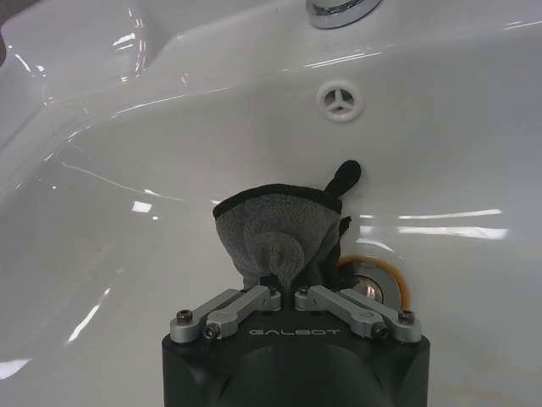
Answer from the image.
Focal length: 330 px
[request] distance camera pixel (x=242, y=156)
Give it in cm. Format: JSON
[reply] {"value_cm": 26.8}
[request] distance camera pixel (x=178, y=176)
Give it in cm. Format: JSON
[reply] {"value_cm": 30.3}
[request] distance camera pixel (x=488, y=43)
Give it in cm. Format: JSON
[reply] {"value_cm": 16.0}
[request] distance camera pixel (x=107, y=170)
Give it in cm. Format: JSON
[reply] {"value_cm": 31.3}
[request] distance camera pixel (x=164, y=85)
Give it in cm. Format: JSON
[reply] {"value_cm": 28.1}
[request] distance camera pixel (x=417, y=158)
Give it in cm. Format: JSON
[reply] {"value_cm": 21.6}
